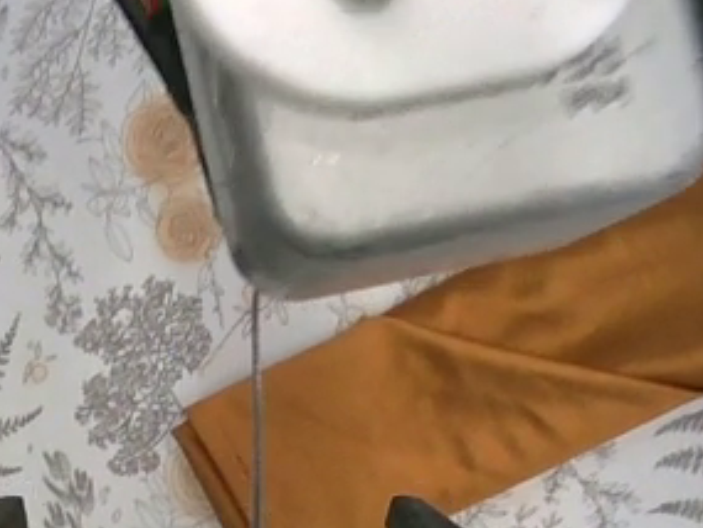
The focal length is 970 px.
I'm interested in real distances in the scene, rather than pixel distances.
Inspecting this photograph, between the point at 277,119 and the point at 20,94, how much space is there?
0.389 m

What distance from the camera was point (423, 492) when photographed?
0.376 meters

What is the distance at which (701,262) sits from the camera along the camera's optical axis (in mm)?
382

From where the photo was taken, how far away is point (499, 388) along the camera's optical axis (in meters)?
0.379

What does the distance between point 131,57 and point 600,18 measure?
37.9 cm

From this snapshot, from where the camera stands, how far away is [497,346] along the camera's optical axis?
0.386m

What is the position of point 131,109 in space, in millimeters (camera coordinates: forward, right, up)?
(430, -97, 68)

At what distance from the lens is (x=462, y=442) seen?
378mm

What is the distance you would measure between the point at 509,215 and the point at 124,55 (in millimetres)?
381

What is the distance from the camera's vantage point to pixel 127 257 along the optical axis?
41.9cm

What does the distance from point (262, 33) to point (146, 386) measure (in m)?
0.348

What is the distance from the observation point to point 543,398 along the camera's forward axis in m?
0.377

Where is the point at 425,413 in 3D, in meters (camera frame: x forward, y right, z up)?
(0.380, 0.028, -0.058)

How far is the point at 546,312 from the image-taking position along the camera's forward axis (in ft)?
1.276

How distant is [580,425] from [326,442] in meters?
0.096

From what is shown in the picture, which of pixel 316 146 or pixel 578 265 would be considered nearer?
pixel 316 146

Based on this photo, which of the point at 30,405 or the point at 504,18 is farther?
the point at 30,405

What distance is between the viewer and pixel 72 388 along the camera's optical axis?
40.9 centimetres

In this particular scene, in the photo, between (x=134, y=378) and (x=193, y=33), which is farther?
(x=134, y=378)

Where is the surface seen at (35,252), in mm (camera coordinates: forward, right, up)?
(421, -140, 6)

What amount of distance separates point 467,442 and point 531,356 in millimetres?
41
